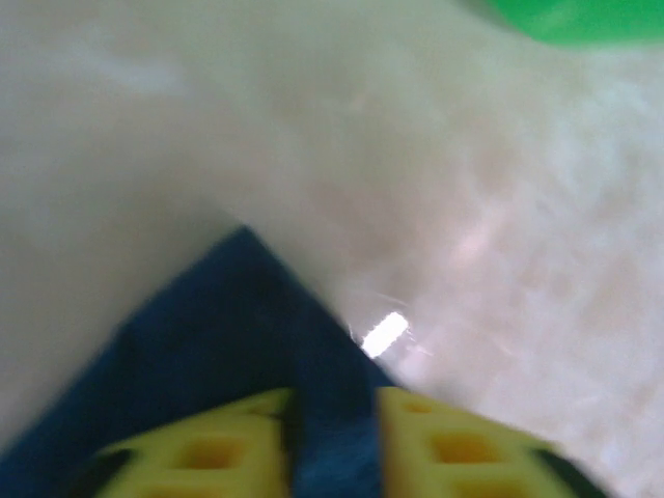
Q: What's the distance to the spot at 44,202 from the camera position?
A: 0.068 m
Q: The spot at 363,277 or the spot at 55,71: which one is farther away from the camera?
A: The spot at 363,277
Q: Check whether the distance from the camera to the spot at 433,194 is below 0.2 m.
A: Yes
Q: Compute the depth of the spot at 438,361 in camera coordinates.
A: 0.106 m
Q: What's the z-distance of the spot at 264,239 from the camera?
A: 0.083 m
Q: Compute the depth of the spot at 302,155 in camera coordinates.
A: 0.083 m
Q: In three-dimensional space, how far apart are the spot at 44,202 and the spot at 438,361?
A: 0.093 m
